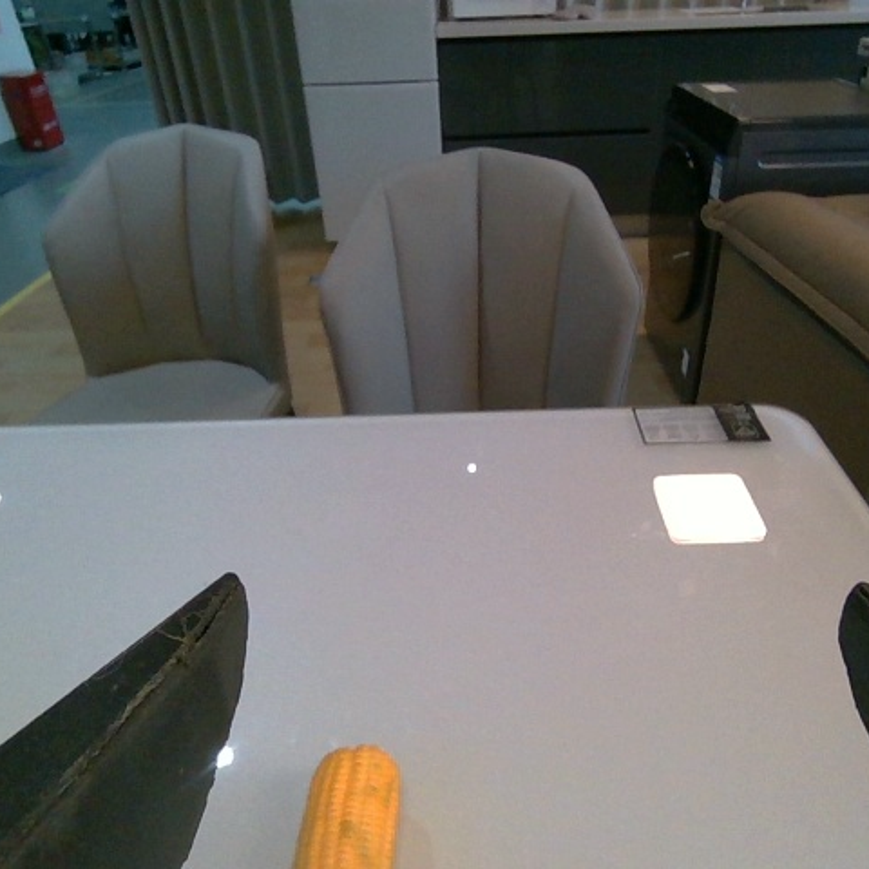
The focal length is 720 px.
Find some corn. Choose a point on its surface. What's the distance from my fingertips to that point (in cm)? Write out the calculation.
Where the fingertips would meet: at (540, 605), depth ≈ 10.0 cm
Corn: at (352, 804), depth ≈ 36.7 cm
Forward = object depth - fingertip depth = 36.7 - 10.0 = 26.7 cm
Right of the fingertips ≈ -7.5 cm
Down from the fingertips ≈ 16.3 cm
Distance = √(forward² + right² + down²) = √(26.7² + (-7.5)² + 16.3²) = 32.2 cm
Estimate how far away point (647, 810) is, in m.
0.43
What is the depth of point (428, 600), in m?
0.59
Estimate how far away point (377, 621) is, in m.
0.57
